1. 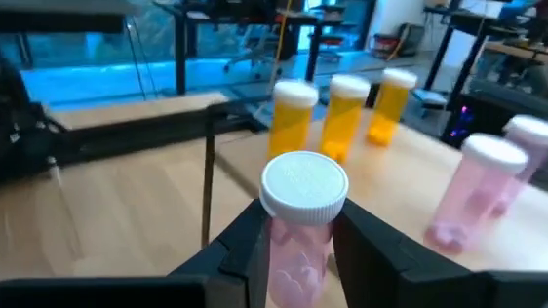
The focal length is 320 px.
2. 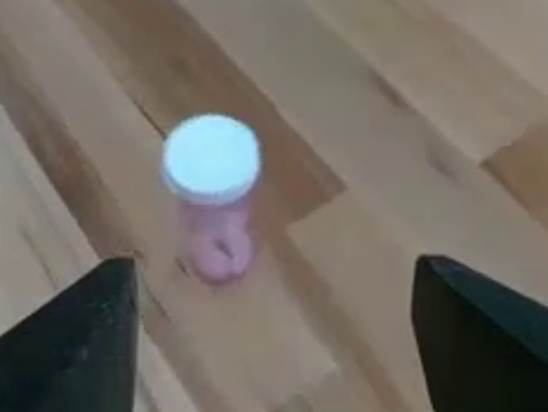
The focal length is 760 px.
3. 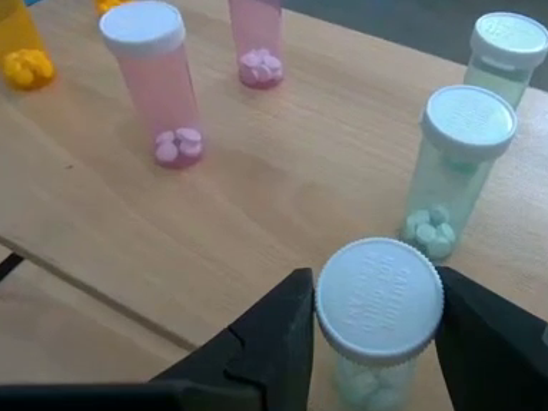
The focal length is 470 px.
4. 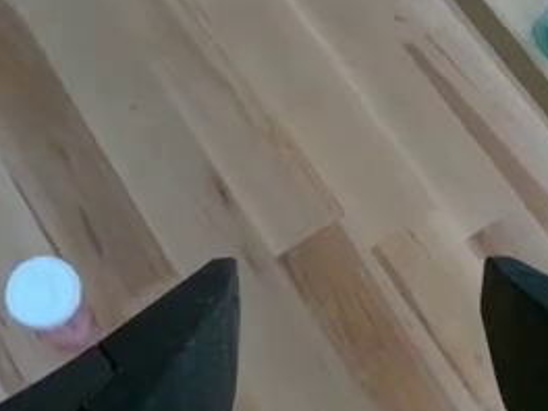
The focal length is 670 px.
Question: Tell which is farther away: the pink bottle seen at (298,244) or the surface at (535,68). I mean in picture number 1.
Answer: surface at (535,68)

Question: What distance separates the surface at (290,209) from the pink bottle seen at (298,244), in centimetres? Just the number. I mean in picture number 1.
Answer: 1.5

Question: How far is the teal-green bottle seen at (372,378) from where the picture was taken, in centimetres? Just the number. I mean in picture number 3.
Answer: 12.6

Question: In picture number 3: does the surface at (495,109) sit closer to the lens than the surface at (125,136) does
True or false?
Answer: True

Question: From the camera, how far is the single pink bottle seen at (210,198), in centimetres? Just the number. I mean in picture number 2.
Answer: 20.7

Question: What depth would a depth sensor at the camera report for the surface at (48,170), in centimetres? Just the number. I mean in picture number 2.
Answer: 27.9

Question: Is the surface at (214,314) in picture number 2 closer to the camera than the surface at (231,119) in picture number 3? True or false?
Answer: False

